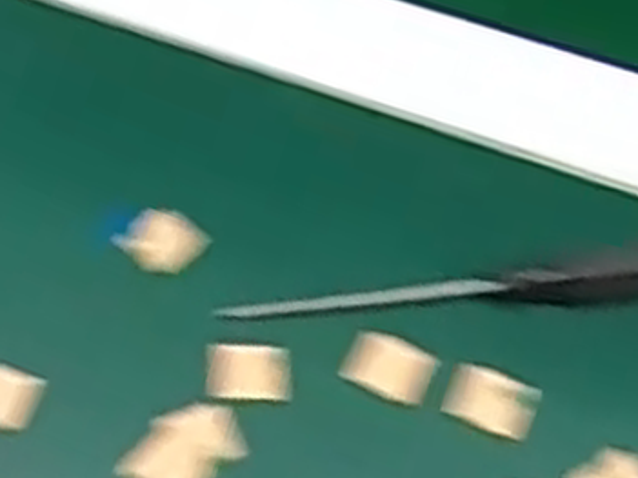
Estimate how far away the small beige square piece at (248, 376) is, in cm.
36.8
